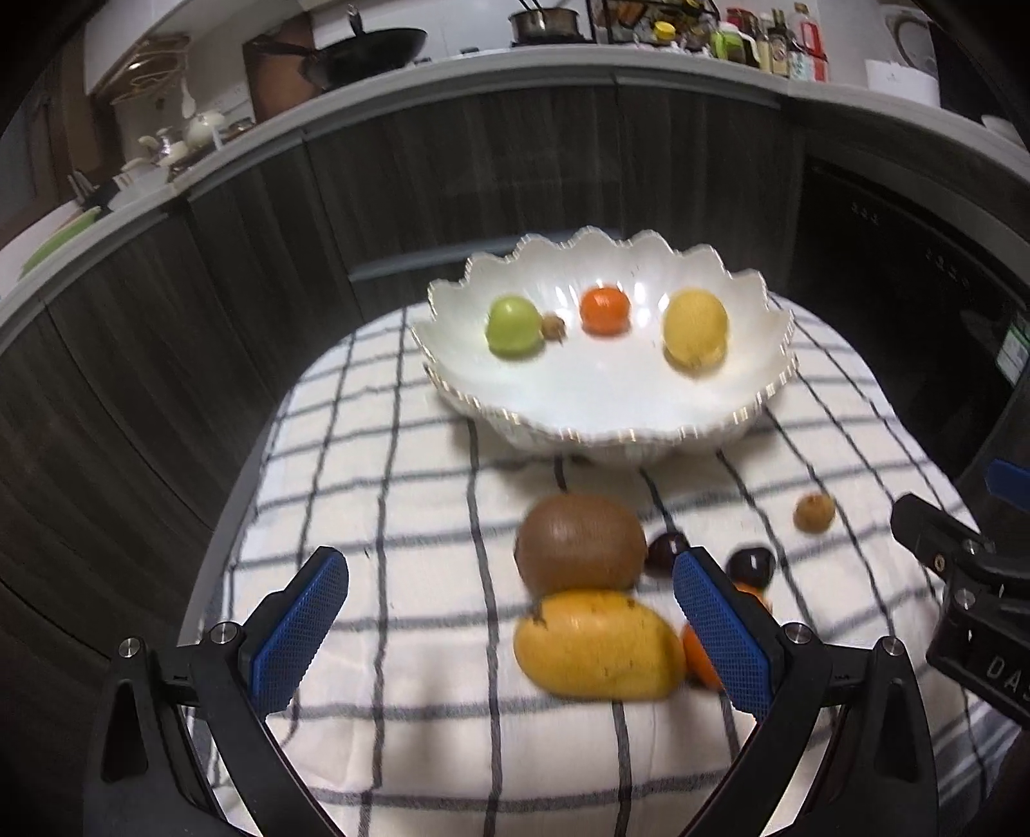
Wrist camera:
If a list named the loose longan at (x=814, y=511) as the bulky one and the lemon as the compact one, would the list contain an error?
A. no
B. yes
B.
Assuming identical actual sizes, which would cover fewer pixels: the green fruit at (x=513, y=325) or the mango?
A. the mango
B. the green fruit
B.
Scanning this photo from bottom to top, which do you reach first, the mango or the green fruit at (x=513, y=325)?
A. the mango
B. the green fruit
A.
Looking at a transparency of this image from the side where it reads correctly, is the lemon to the right or left?
A. right
B. left
A.
Which border of the frame, left or right, lies nearest the lemon?
A. left
B. right
B.
